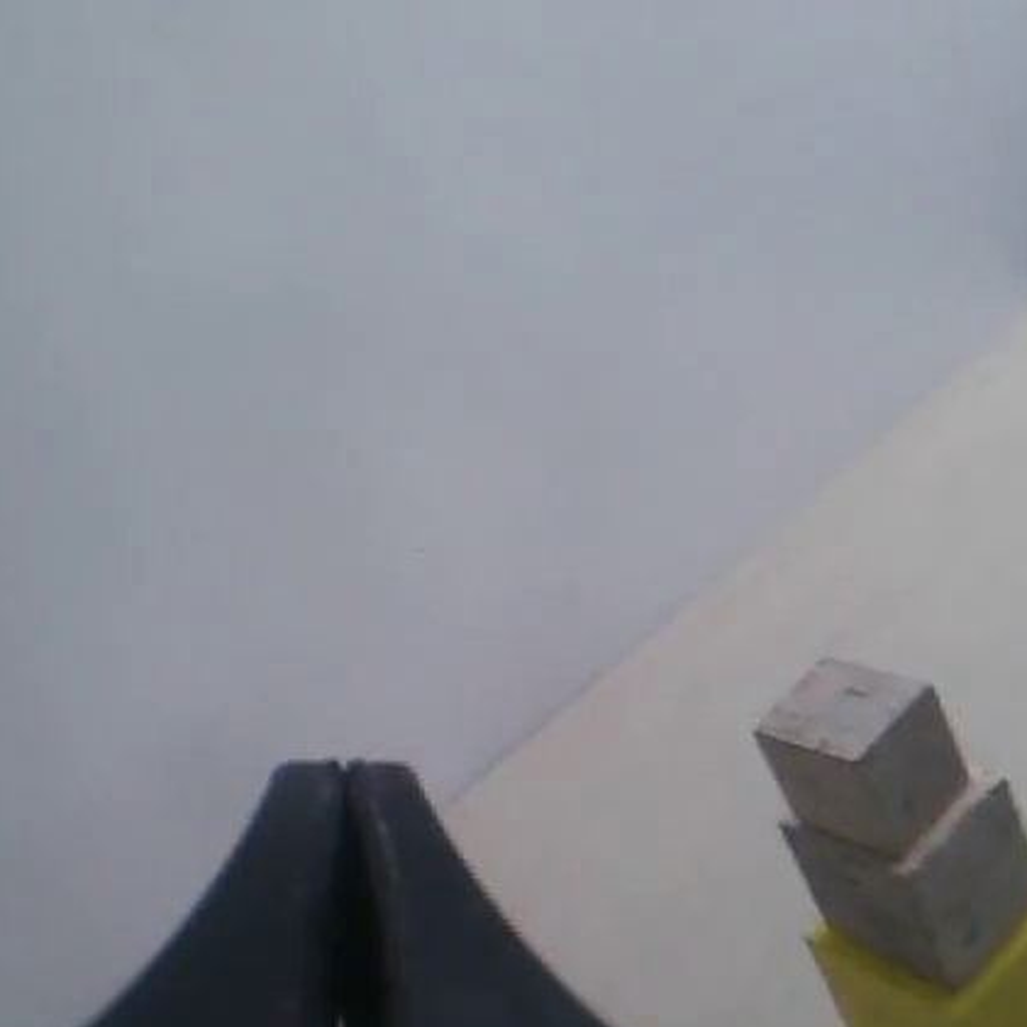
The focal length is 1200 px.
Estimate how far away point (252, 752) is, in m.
0.747
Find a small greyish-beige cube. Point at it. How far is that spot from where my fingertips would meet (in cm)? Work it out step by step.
Where the fingertips would meet: pixel (359, 850), depth ≈ 12.0 cm
Small greyish-beige cube: pixel (859, 745), depth ≈ 35.3 cm
Ahead = object depth - fingertip depth = 35.3 - 12.0 = 23.3 cm
Right of the fingertips ≈ 14.9 cm
Down from the fingertips ≈ 3.1 cm
Distance = sqrt(ahead^2 + right^2 + down^2) = sqrt(23.3^2 + 14.9^2 + 3.1^2) = 27.8 cm
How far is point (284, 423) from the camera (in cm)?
72.7
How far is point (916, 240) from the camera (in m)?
0.963
